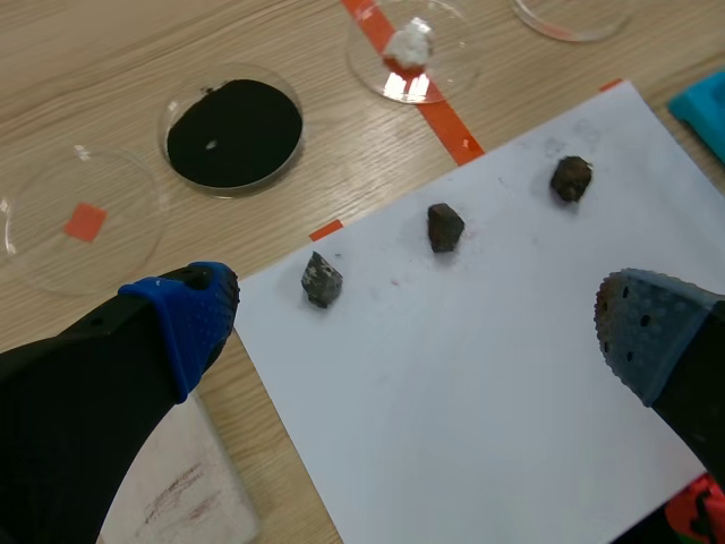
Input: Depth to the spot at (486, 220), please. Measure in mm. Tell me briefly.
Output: 265 mm, roughly.
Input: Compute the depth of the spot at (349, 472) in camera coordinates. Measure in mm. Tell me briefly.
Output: Approximately 222 mm.
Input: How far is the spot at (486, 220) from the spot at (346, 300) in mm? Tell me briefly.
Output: Somewhere around 97 mm.
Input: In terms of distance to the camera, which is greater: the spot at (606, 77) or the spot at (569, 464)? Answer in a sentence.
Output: The spot at (606, 77) lies farther out.
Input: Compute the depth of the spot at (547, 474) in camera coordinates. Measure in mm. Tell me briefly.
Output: 225 mm from the camera.
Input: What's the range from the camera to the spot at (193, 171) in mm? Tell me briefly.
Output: 266 mm or so.
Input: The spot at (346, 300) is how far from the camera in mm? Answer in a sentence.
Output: The camera is 248 mm from the spot at (346, 300).
